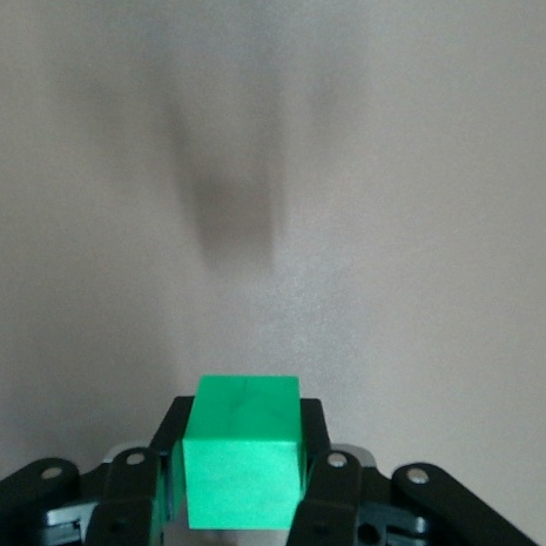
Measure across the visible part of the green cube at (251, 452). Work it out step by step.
True size ≈ 3.5 cm
Endpoints: (181, 452), (304, 452)
Size in the image = 304 − 181 = 123 px
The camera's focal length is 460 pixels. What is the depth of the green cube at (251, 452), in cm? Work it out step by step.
Depth = focal length × true size / size in the image = 460 × 3.5 / 123 = 13.1 cm
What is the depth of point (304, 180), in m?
0.228
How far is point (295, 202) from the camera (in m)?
0.232
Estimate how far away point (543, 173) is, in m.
0.226
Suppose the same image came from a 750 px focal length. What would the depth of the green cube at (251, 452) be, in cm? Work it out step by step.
Depth = focal length × true size / size in the image = 750 × 3.5 / 123 = 21.3 cm
